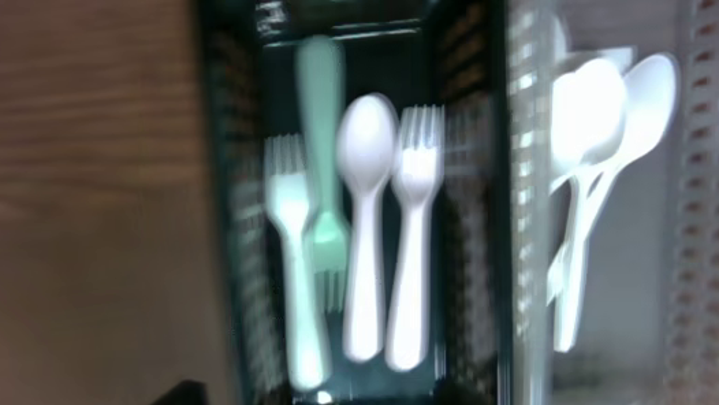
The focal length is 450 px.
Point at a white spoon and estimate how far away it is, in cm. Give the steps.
Location: (365, 134)
Edges: (366, 96), (366, 360)
Span in pixels = 360 − 96 = 264 px
True span ≈ 16.3 cm
Depth = focal length × true span / span in pixels = 450 × 16.3 / 264 = 27.8 cm
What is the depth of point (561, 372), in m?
0.290
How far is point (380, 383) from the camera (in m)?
0.291
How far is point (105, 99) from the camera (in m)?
0.273
